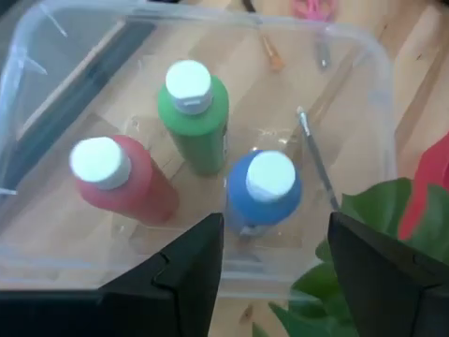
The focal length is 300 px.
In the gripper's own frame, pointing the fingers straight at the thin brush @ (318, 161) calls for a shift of 0.07 metres to the right and 0.05 metres down.
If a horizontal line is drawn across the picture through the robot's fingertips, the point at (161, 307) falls below it.
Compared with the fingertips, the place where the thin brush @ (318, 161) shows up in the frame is higher.
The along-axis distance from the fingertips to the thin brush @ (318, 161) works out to 0.24 metres.
